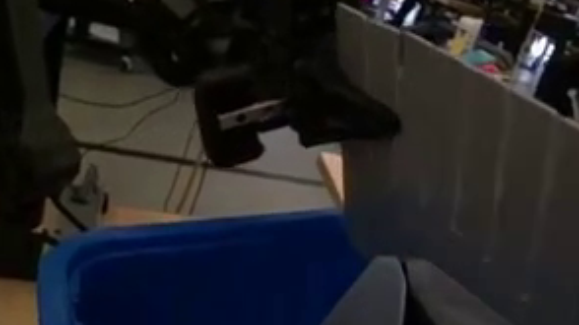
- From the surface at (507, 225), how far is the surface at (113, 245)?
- around 25.6 cm
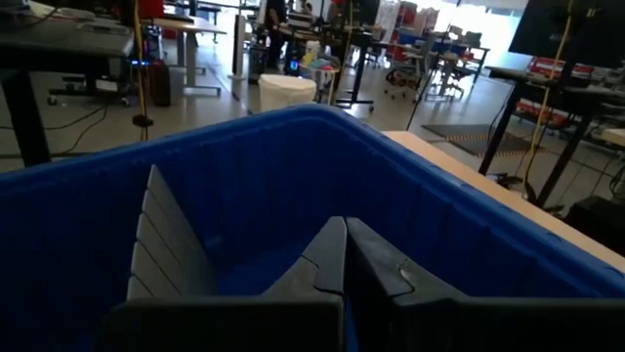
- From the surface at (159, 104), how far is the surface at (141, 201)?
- around 338.7 cm
